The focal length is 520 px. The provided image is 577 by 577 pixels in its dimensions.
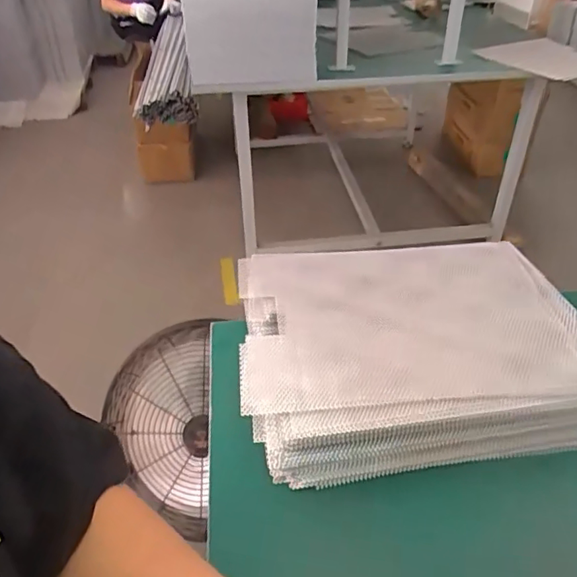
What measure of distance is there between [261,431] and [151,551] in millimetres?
140

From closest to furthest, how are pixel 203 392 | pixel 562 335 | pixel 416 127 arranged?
pixel 562 335 → pixel 203 392 → pixel 416 127

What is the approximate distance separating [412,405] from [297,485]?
0.13m

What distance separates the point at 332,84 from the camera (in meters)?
1.43

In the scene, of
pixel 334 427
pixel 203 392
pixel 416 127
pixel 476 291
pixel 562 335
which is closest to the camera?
pixel 334 427

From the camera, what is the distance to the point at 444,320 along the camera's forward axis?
565 millimetres

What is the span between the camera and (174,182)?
8.213 ft

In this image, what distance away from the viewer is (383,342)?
54.2cm

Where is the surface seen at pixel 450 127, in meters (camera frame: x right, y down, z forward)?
(0.706, -0.698, 2.226)

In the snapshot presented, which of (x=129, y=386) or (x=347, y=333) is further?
(x=129, y=386)

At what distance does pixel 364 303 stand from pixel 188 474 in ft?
2.09

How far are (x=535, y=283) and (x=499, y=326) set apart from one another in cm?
8.6

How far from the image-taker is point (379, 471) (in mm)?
488

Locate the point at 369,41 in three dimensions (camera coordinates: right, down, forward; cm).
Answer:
(28.5, -87.0, 179.8)

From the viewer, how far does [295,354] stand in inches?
20.70

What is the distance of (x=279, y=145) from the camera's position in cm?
246.4

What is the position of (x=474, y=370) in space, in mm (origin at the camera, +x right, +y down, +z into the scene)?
(184, 81, 510)

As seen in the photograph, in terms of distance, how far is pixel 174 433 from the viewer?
105.9 centimetres

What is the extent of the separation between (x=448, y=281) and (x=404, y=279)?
0.05 m

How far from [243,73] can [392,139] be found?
128.2cm

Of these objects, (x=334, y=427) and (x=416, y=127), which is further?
(x=416, y=127)

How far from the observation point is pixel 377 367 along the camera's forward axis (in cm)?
51.1

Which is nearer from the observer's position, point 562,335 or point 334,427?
point 334,427
